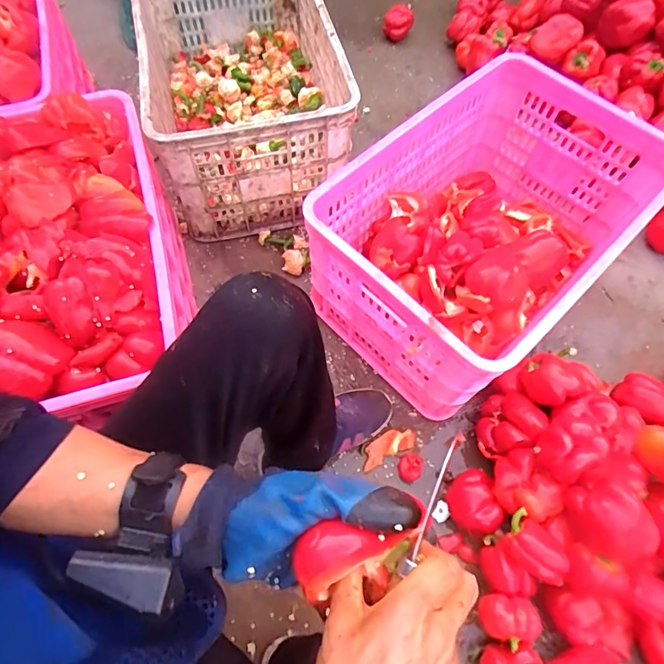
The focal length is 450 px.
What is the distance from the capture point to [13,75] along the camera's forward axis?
692 millimetres

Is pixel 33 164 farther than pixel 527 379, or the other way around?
pixel 527 379

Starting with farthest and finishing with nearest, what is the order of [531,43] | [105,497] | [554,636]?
[531,43], [554,636], [105,497]

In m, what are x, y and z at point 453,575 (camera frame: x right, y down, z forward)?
(0.072, 0.144, 0.282)

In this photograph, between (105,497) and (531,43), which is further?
(531,43)

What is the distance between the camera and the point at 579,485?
0.652m

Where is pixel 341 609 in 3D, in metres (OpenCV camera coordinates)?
(0.005, 0.166, 0.284)

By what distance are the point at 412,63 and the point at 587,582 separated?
3.931ft

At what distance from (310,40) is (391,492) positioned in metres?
0.958

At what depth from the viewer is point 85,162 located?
63.4 cm

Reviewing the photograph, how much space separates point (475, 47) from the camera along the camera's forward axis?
3.621 feet

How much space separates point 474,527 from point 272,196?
659 mm

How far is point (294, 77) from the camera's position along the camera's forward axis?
976 mm

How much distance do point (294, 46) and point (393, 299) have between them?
0.754 m

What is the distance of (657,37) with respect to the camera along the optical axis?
991 millimetres

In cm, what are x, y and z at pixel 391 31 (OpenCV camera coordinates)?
(16.3, -82.3, 119.8)

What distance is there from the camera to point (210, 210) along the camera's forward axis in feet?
2.832

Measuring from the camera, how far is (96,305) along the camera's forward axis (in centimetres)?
52.8

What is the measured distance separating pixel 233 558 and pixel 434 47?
4.407 feet

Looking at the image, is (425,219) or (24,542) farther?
(425,219)

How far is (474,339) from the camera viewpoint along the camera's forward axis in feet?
2.445

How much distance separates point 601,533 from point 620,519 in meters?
0.030

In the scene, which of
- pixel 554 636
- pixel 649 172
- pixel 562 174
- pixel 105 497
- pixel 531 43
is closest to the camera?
pixel 105 497
